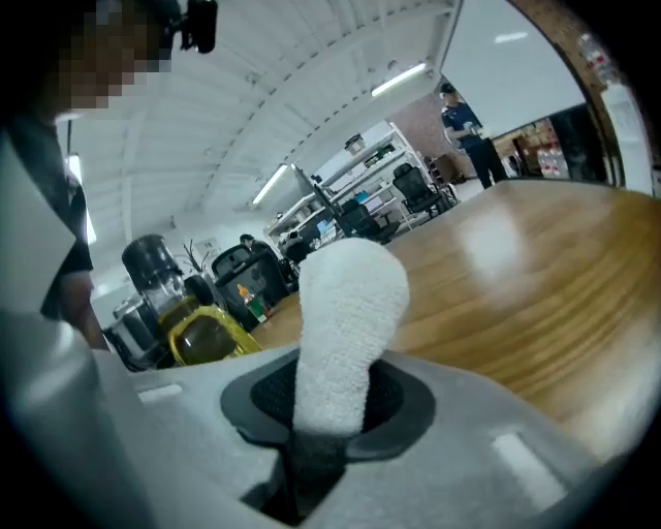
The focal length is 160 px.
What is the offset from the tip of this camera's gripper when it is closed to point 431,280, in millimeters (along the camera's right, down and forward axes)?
(157, -29, 108)

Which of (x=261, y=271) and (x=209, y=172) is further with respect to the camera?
(x=209, y=172)

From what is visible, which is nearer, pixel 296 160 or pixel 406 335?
pixel 406 335

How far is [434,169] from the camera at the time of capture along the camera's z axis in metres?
4.214

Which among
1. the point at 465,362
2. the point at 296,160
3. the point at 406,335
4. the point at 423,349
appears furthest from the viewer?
the point at 296,160

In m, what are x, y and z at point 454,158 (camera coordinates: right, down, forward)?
(3.489, -3.042, 3.242)

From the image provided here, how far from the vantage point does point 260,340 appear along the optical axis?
0.408 meters

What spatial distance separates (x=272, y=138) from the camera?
2.214m

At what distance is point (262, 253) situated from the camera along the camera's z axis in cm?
99.7

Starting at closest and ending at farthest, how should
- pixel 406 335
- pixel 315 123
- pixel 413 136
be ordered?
pixel 406 335
pixel 315 123
pixel 413 136

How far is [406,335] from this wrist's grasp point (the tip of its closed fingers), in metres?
0.109

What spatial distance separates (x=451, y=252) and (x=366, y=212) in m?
2.444

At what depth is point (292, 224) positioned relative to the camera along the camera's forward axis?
4.038 m

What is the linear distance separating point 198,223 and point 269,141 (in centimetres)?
202.1

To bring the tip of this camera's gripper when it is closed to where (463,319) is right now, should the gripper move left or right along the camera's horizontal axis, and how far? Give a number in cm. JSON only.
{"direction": "right", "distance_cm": 13.9}

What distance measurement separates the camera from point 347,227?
187.7 centimetres

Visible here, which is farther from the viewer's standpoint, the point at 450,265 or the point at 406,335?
the point at 450,265

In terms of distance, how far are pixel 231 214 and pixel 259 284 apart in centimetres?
318.3

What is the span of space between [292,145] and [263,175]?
3.116 ft

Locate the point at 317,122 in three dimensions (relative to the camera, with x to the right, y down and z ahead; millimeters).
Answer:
(-298, -2815, 2430)

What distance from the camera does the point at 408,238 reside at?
437 millimetres

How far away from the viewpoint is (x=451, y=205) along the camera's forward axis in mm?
2235

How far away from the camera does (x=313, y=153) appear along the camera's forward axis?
3207 millimetres

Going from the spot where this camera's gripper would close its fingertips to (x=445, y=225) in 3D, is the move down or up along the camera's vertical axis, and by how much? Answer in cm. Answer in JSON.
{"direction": "up", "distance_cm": 15.3}

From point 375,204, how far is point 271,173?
2.530 meters

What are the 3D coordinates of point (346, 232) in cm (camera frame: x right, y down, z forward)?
(17.4, -40.3, 192.5)

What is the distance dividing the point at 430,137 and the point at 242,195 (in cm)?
576.8
